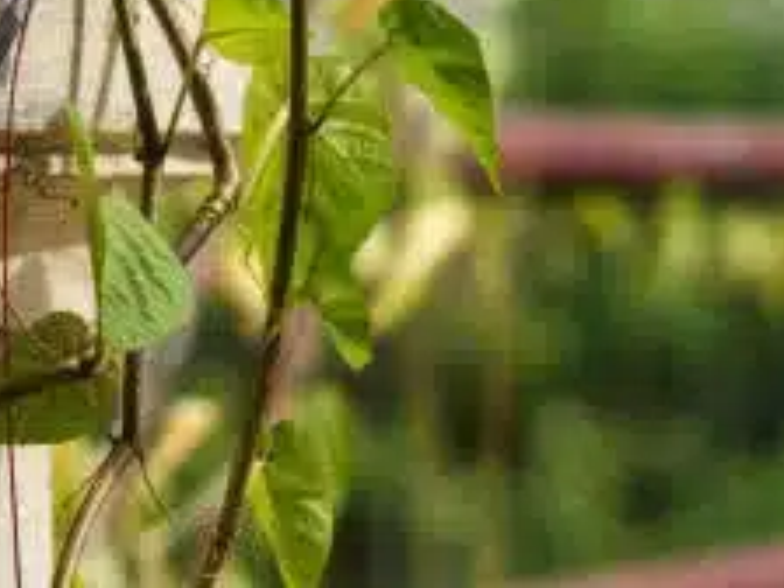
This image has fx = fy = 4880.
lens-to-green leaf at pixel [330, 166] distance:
1.53 m
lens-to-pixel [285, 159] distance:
1.54 m
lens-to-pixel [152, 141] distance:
1.55 m
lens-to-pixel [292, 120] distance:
1.52 m
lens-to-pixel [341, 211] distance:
1.53 m
